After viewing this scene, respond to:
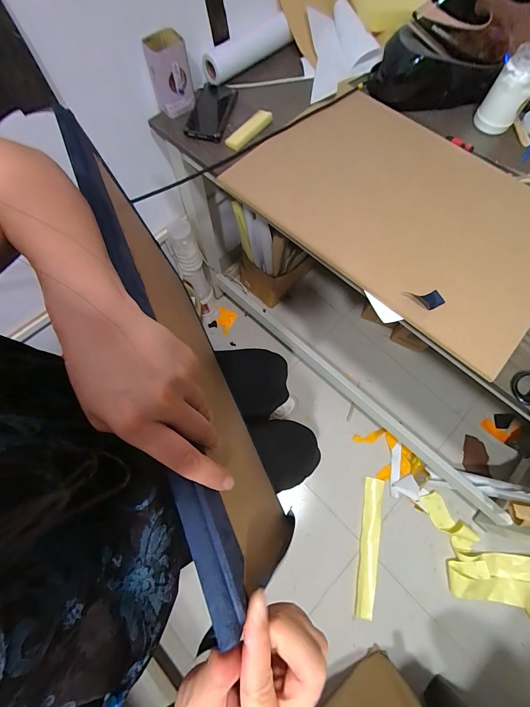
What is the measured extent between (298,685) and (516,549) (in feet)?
4.11

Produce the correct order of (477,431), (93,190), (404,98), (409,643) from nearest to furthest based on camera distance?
(93,190)
(404,98)
(409,643)
(477,431)

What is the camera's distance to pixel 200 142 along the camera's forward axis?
64.7cm

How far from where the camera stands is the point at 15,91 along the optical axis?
1.612ft

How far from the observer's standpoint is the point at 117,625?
22.2 cm

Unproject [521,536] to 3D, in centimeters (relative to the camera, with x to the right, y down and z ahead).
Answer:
(72.9, 52.1, 86.9)

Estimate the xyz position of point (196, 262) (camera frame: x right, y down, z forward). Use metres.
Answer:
(-0.227, -0.301, 1.016)

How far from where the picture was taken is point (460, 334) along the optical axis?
19.63 inches

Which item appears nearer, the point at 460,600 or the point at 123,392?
the point at 123,392

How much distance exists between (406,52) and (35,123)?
732 millimetres

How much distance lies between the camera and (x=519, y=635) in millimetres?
928

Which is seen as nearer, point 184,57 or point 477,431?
point 184,57

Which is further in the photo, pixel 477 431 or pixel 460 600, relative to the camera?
pixel 477 431

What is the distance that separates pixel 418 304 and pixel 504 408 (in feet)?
3.17

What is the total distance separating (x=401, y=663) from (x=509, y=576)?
437 mm

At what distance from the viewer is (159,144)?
2.335 ft

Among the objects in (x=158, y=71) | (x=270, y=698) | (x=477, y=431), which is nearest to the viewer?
(x=270, y=698)

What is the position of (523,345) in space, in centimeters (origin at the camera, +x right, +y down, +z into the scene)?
(42.7, -1.3, 50.4)

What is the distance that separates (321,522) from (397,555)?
0.27 metres

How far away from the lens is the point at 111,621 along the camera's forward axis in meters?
0.22

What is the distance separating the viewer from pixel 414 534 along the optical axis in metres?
1.04

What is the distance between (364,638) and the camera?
0.94m

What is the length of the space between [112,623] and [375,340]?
48.28 inches
